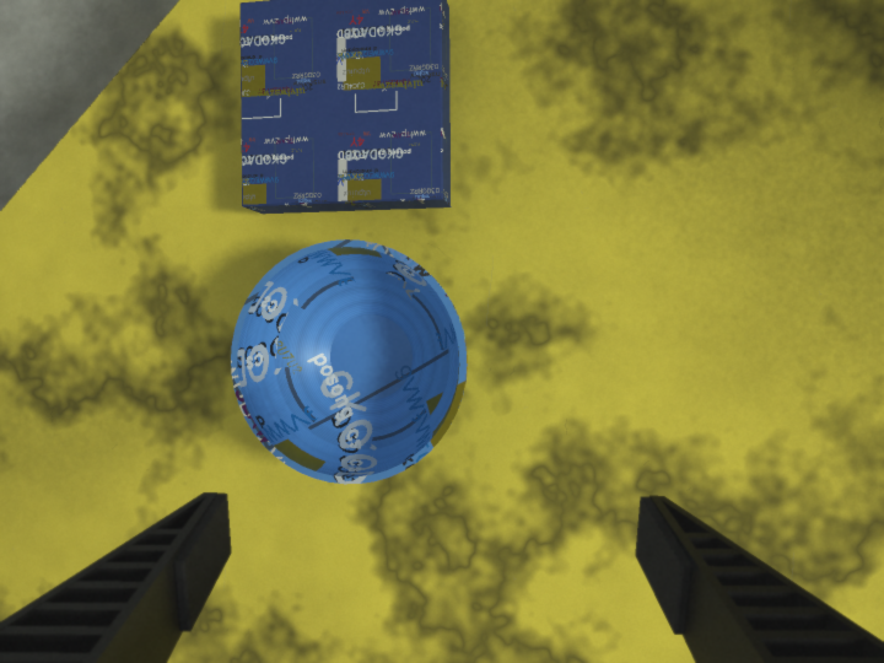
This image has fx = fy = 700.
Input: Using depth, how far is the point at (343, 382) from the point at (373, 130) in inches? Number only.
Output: 4.8
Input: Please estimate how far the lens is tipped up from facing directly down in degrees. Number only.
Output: 9
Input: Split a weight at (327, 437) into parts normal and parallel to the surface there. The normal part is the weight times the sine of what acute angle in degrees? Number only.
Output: 39
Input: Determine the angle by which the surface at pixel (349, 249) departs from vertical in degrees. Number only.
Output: 14
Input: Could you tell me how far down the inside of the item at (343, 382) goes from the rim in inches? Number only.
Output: 1.7
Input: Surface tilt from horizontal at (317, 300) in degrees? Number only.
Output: 44
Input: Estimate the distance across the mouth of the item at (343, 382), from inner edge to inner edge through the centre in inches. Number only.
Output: 4.0
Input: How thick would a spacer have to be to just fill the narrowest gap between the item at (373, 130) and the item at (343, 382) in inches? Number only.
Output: 0.9
